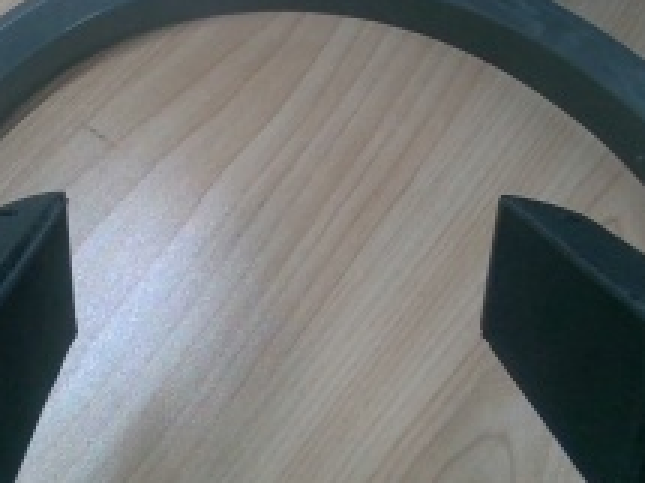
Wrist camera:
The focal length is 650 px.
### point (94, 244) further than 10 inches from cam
no

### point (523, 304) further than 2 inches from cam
yes

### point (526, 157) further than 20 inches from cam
no

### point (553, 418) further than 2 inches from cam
yes

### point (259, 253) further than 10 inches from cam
no

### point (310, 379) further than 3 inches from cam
yes

